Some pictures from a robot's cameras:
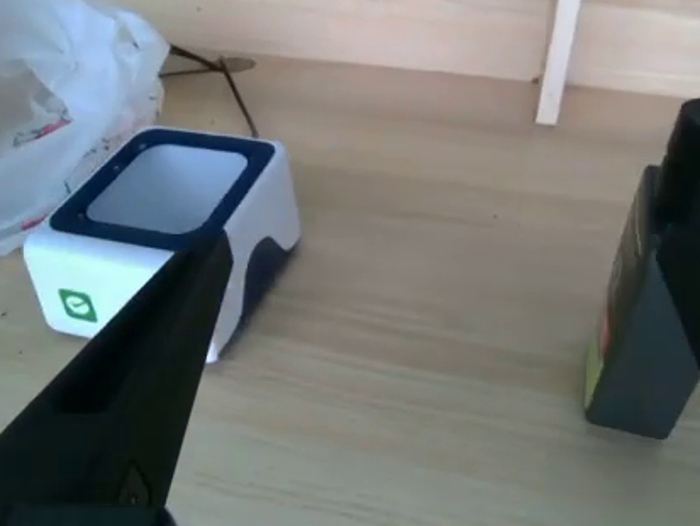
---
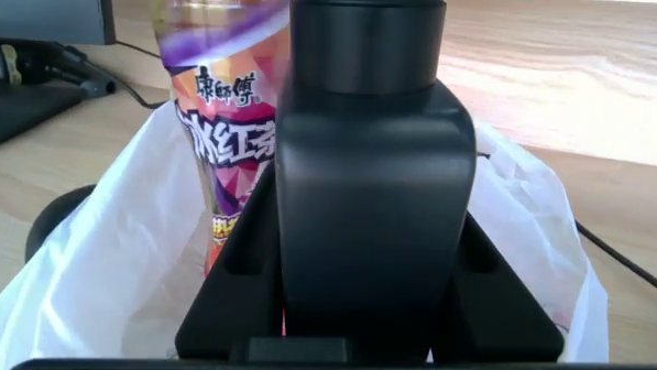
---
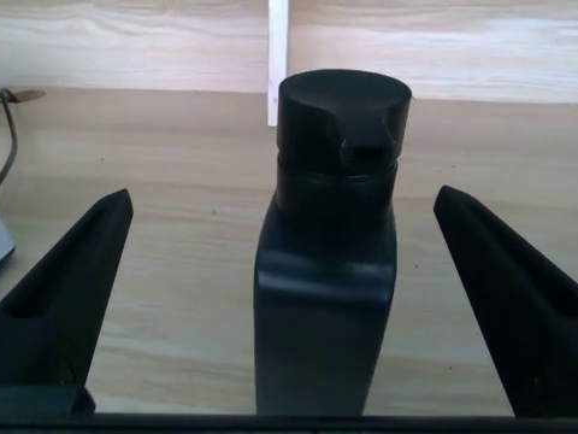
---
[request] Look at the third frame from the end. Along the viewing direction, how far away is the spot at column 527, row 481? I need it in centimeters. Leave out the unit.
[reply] 22.3
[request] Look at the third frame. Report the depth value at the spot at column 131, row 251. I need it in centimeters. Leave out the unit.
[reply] 25.1
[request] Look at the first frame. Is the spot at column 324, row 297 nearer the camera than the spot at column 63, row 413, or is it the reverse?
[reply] spot at column 63, row 413
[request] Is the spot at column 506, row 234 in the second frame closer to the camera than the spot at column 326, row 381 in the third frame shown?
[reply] no
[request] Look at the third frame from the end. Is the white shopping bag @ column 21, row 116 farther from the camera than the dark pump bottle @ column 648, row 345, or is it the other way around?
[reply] white shopping bag
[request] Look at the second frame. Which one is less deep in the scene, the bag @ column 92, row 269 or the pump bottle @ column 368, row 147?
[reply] pump bottle
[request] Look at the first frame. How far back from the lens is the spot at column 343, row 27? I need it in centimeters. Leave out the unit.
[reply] 59.4
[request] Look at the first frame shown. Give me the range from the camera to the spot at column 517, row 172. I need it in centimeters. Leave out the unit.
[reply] 41.4
